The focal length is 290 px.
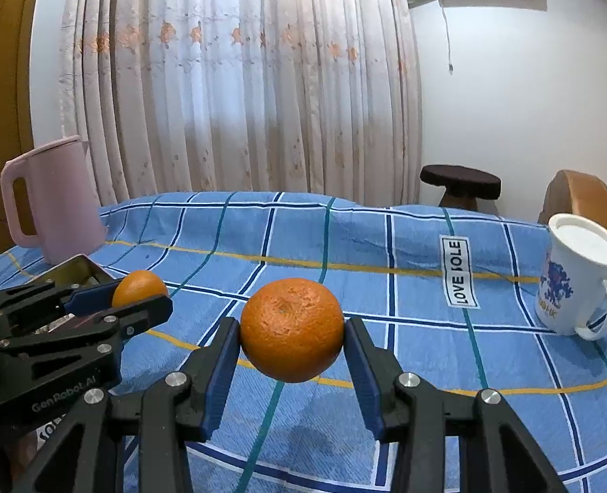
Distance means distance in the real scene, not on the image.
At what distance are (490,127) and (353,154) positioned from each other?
1.22m

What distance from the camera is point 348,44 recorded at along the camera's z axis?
1422 mm

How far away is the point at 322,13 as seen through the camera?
3.973ft

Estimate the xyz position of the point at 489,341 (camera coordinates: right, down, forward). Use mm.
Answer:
(165, 82, 203)

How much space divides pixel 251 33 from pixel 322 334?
4.664 feet

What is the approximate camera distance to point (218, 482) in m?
0.12

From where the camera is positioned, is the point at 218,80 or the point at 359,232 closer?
the point at 359,232

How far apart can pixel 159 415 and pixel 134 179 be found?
1128 mm

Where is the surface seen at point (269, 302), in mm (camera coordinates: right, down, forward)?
(-14, 22, 112)

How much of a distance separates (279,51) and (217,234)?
120.5 centimetres

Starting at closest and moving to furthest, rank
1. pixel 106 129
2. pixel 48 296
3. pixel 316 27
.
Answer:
1. pixel 48 296
2. pixel 106 129
3. pixel 316 27

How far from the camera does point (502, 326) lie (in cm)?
21.5

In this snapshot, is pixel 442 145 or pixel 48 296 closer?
pixel 48 296

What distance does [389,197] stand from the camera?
2.08m

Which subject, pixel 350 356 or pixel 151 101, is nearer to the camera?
pixel 350 356

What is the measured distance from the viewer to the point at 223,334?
10.0cm

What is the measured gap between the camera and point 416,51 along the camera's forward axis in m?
1.83

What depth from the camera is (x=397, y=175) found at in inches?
82.78

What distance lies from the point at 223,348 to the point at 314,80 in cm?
153.9

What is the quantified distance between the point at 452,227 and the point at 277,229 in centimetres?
21.6

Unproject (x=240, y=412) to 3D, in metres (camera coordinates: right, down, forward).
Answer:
(-0.041, 0.110, 0.164)

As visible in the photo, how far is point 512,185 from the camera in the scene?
1793 millimetres

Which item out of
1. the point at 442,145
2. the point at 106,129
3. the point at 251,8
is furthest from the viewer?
the point at 442,145
